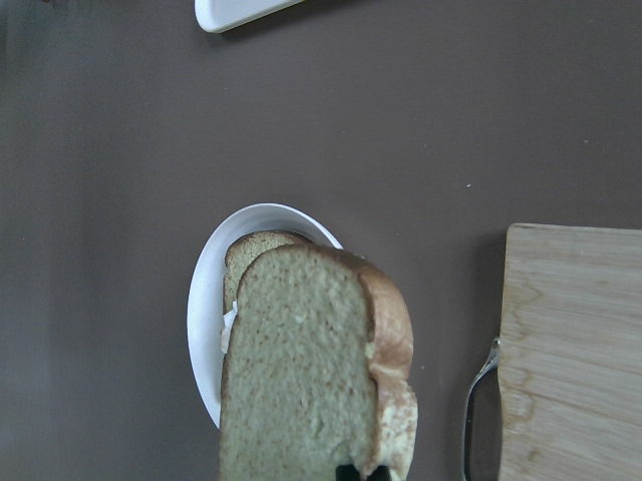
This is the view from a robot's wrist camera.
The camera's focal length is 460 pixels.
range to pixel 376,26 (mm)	319
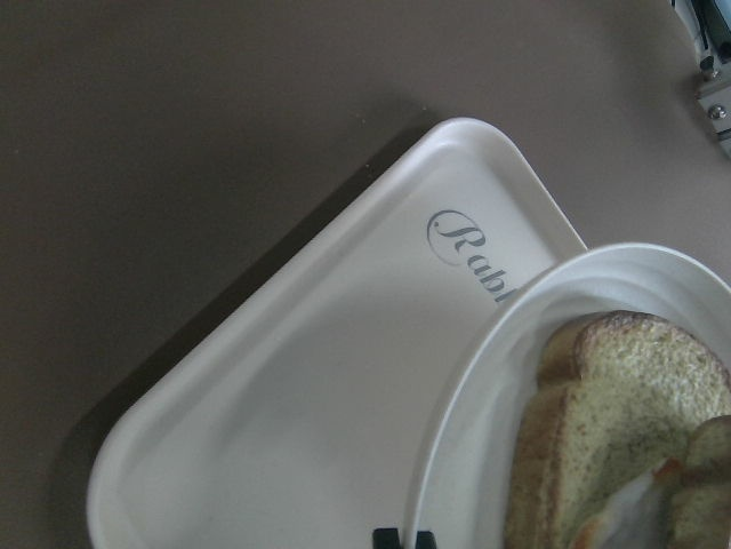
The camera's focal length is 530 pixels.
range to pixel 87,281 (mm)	159
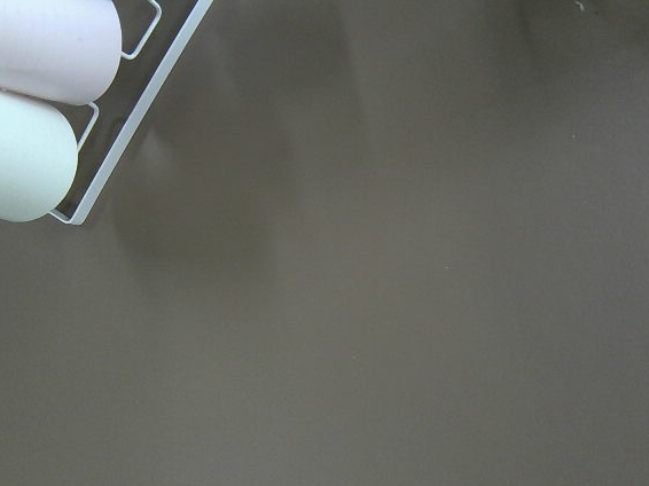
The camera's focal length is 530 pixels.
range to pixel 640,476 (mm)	327
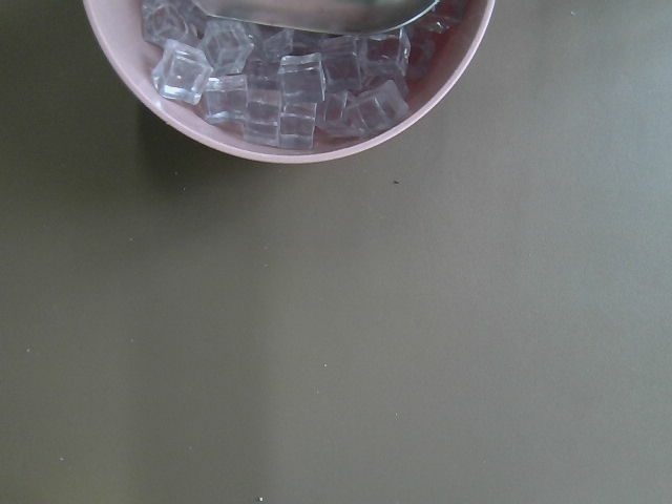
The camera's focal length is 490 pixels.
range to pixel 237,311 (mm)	331
